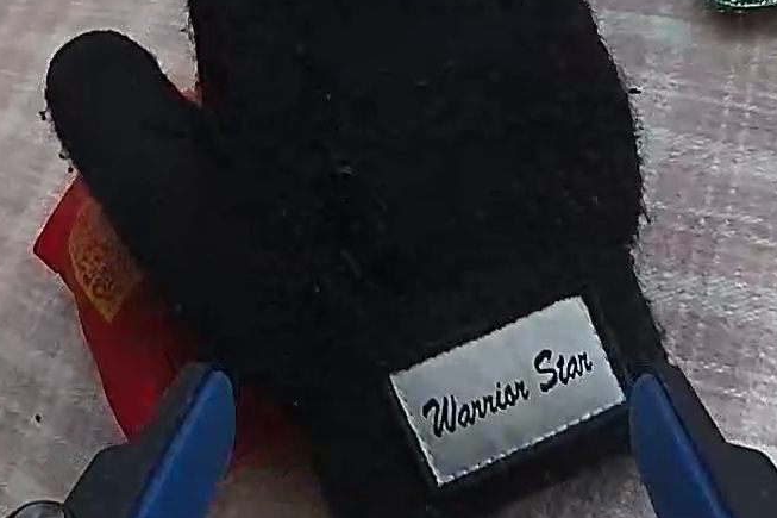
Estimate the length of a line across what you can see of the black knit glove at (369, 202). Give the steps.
Actual span ≈ 10.6 cm
Edges: (188, 326), (603, 45)
Span in the image = sqrt((603 - 188)^2 + (326 - 45)^2) = 501 px
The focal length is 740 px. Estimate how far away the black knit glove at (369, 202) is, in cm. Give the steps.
Depth = focal length * actual span / span in the image = 740 * 10.6 / 501 = 15.7 cm
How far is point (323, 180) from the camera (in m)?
0.143
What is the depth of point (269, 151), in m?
0.145
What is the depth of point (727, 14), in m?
0.203
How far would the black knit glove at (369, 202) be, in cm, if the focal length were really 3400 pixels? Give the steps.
Depth = focal length * actual span / span in the image = 3400 * 10.6 / 501 = 71.9 cm
